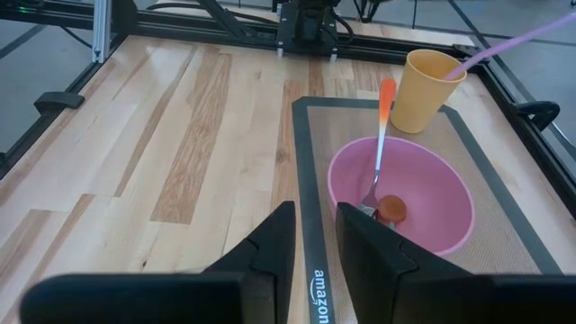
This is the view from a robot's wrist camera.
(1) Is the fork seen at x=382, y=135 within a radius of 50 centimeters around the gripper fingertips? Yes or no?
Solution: Yes
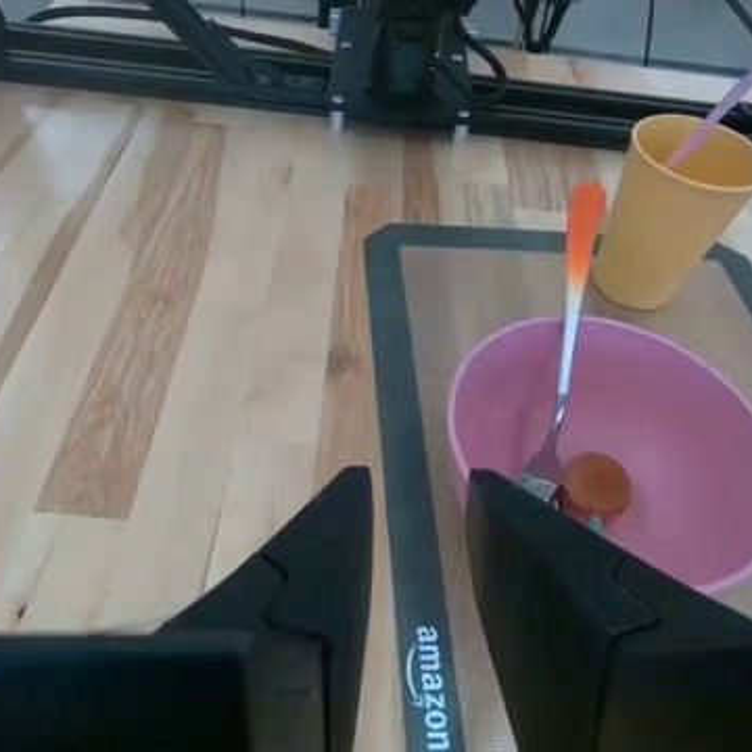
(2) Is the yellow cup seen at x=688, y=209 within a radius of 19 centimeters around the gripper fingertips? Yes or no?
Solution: No
